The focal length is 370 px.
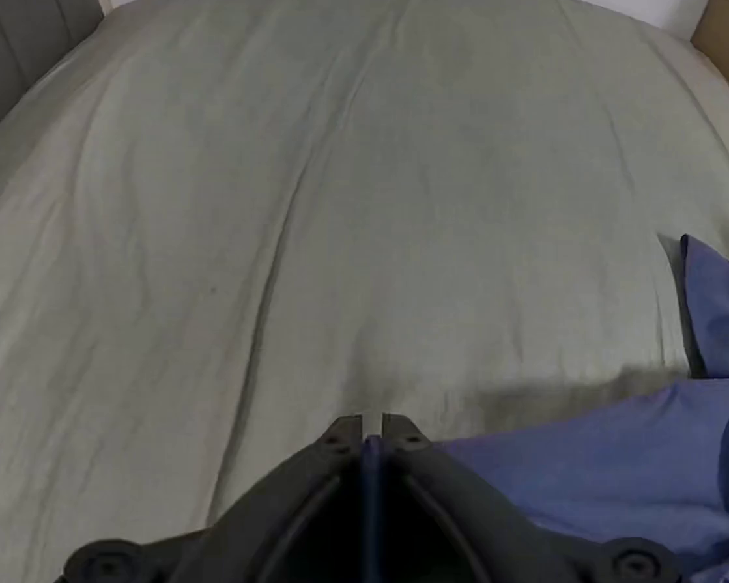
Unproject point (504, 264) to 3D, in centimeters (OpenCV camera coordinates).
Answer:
(9.2, -1.7, 23.3)

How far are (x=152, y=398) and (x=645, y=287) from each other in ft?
1.116

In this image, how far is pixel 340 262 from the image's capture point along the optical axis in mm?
232

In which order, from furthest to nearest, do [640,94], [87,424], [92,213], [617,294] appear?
1. [640,94]
2. [92,213]
3. [617,294]
4. [87,424]

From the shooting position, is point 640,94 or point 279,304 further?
point 640,94

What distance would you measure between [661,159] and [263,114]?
0.413 m

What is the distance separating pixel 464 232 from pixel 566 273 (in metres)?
0.077

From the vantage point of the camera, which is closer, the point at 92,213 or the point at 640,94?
the point at 92,213

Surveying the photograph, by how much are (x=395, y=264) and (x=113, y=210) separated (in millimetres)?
232

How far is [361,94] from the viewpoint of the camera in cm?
31.9

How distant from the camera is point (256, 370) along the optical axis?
200mm

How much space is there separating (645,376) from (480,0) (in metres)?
0.619

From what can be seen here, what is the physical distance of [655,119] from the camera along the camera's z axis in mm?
334

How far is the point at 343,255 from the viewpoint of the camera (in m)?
0.235

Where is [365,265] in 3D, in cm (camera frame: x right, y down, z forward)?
(0.0, -1.6, 23.2)

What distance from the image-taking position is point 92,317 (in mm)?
211

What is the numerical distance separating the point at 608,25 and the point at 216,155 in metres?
0.767

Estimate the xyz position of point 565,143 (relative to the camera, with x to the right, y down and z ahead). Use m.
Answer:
(0.188, -0.136, 0.295)

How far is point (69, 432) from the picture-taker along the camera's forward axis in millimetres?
175

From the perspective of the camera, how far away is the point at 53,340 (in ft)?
0.664

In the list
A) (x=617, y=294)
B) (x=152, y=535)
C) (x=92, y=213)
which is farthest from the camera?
(x=92, y=213)

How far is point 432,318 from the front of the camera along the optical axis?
0.215 m

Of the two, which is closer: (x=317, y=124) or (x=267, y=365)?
(x=267, y=365)
